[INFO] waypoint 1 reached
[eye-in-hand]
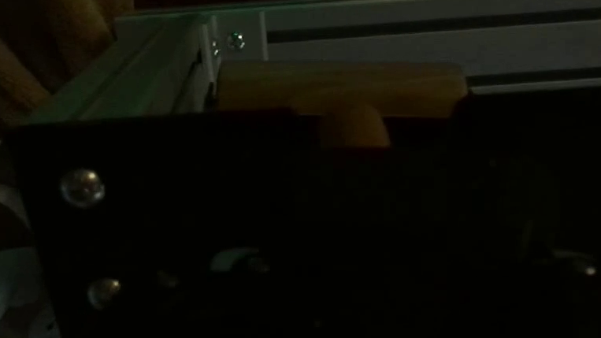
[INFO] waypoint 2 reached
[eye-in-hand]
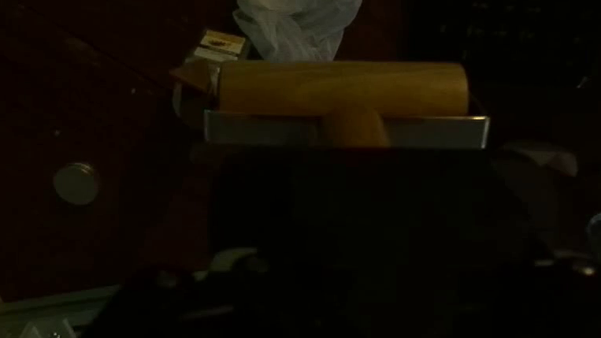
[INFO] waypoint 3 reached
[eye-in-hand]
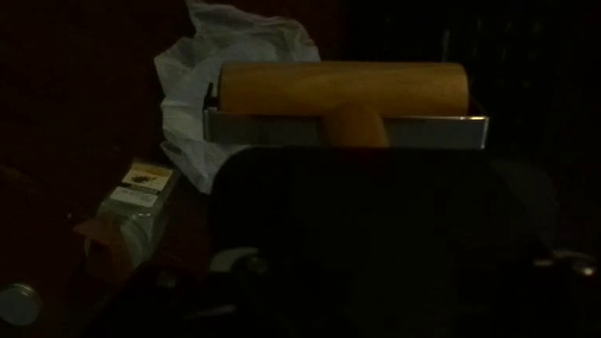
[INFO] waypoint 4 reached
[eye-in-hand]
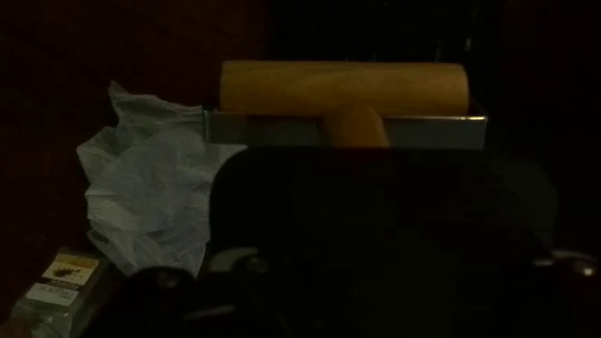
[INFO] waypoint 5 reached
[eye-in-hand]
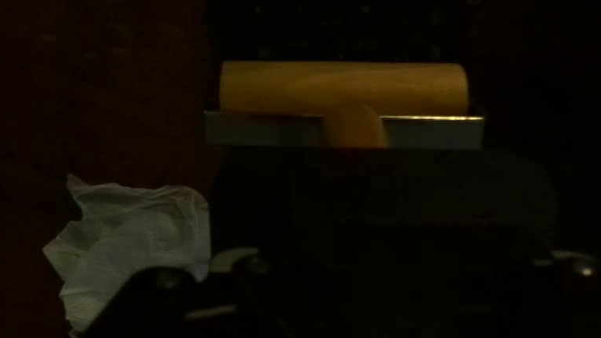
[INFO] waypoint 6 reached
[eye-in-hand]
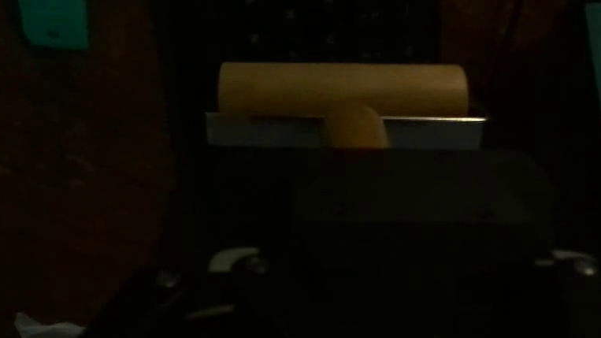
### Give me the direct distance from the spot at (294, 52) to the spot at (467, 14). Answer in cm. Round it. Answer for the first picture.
12cm

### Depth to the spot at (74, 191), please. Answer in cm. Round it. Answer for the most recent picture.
32cm

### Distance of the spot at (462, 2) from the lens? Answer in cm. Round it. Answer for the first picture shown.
38cm

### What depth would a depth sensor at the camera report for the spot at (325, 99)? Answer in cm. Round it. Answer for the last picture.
21cm

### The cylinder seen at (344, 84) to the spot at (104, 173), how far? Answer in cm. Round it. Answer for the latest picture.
17cm

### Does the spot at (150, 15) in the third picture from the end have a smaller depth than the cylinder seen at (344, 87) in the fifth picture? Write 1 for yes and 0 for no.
0

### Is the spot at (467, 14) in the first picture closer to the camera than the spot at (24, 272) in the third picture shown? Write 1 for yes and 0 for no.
1

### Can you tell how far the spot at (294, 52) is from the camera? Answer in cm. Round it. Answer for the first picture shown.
39cm

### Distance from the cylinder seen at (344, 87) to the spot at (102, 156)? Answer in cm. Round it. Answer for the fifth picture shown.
22cm

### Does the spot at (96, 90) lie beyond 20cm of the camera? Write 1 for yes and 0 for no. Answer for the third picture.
1

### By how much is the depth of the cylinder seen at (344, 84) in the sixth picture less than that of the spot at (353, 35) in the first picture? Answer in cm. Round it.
18cm

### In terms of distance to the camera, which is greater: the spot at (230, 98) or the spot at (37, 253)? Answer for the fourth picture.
the spot at (37, 253)

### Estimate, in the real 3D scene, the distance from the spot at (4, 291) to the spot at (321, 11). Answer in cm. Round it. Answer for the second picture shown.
46cm

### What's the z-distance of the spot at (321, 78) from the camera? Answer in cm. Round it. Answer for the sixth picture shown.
21cm

